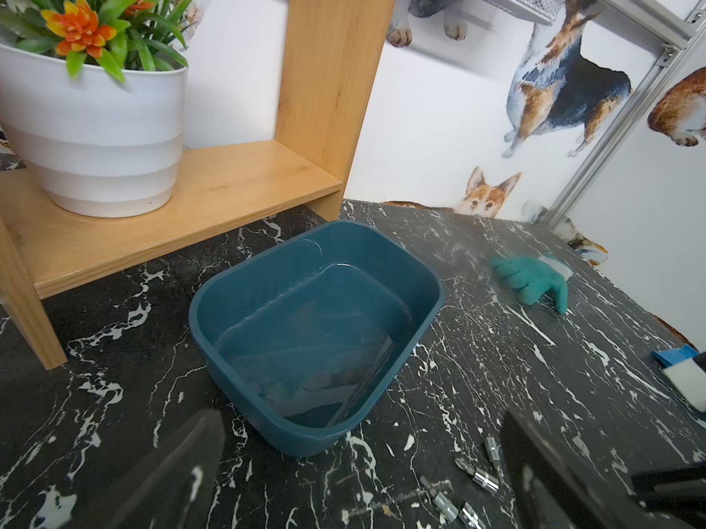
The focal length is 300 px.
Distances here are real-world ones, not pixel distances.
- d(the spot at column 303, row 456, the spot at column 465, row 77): 23.0 inches
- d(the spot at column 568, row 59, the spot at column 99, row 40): 28.0 inches
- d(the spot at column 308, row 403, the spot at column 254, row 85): 16.8 inches
